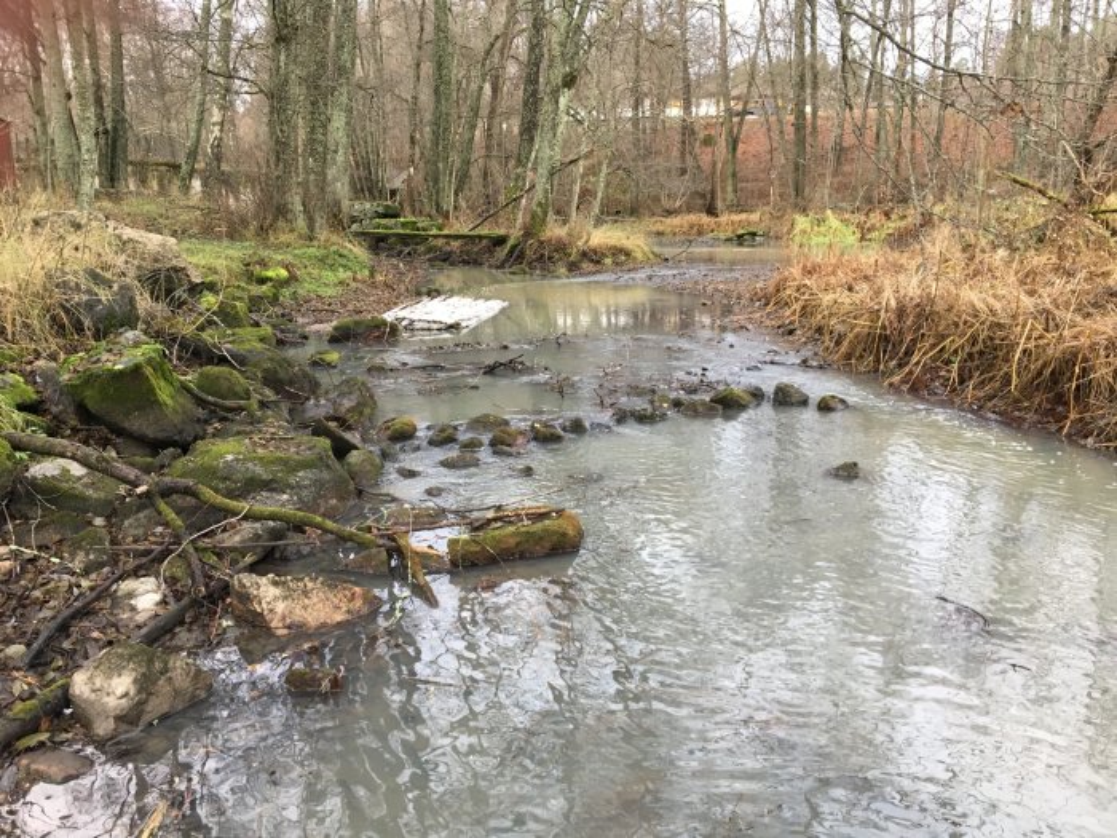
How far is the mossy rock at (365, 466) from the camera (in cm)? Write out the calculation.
Edges: (341, 463), (383, 463)
True span ≈ 27.2 cm
Apparent span = 383 − 341 = 42 px
Focal length ≈ 830 px
Distance = focal length × true span / apparent span = 830 × 27.2 / 42 = 537.5 cm
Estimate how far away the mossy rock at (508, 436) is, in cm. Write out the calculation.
Edges: (489, 438), (527, 439)
True span ≈ 28.0 cm
Apparent span = √((527 − 489)² + (439 − 438)²) = 38 px
Distance = focal length × true span / apparent span = 830 × 28.0 / 38 = 611.6 cm
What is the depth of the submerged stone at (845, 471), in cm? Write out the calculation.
Edges: (826, 471), (861, 470)
True span ≈ 23.4 cm
Apparent span = √((861 − 826)² + (471 − 470)²) = 35 px
Distance = focal length × true span / apparent span = 830 × 23.4 / 35 = 554.9 cm
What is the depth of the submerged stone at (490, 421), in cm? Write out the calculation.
Edges: (466, 422), (510, 422)
True span ≈ 34.5 cm
Apparent span = 510 − 466 = 44 px
Distance = focal length × true span / apparent span = 830 × 34.5 / 44 = 650.8 cm
